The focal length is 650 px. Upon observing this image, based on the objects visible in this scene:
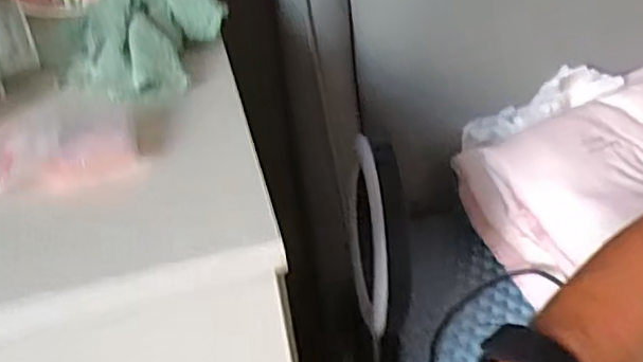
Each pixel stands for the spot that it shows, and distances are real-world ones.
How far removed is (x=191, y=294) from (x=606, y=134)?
1.361ft

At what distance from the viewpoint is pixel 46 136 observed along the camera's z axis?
36.0 centimetres

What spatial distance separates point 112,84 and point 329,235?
459 mm

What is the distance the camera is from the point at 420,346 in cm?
62.7

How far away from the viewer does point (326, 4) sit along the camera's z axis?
0.752m

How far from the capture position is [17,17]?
0.480 m

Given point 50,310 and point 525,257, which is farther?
point 525,257

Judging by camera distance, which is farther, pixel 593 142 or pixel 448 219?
pixel 448 219

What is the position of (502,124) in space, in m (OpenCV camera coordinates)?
(0.181, -0.057, 0.640)

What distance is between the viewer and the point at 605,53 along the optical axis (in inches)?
30.25

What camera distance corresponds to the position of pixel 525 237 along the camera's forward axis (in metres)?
0.596

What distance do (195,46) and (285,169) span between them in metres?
0.329

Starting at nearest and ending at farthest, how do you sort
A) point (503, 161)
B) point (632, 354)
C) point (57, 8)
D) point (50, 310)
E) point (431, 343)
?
1. point (50, 310)
2. point (632, 354)
3. point (57, 8)
4. point (503, 161)
5. point (431, 343)

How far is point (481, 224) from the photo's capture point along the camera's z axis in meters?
0.681

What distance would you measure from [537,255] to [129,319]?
385mm

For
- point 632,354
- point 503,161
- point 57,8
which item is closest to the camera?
point 632,354

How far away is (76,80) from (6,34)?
0.075m

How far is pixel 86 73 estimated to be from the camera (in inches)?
17.23

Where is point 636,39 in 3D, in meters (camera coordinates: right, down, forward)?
(0.380, -0.171, 0.765)

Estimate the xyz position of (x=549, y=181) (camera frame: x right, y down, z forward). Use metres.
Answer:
(0.193, 0.000, 0.545)

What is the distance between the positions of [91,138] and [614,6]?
0.612 m

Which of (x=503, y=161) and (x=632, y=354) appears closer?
(x=632, y=354)

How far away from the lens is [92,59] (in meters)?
0.442
